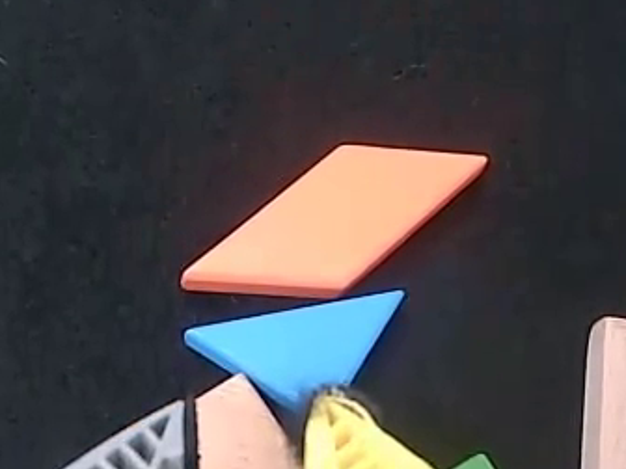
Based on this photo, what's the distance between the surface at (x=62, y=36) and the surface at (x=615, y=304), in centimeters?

13.9 centimeters

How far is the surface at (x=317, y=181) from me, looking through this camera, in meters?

0.185 meters

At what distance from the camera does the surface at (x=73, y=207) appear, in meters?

0.181 meters

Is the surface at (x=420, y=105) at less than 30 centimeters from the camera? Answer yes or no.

yes

